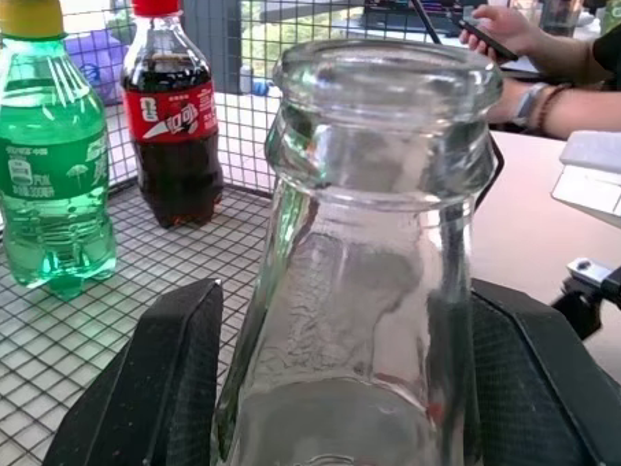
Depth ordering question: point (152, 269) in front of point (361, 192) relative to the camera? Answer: No
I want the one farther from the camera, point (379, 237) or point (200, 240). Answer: Point (200, 240)
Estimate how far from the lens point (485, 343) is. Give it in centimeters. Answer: Around 8.5 centimeters
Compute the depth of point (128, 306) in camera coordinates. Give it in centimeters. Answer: Around 30.1 centimeters
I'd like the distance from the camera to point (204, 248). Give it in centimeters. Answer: Around 36.0 centimeters
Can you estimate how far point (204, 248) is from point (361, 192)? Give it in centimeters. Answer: Around 29.3 centimeters
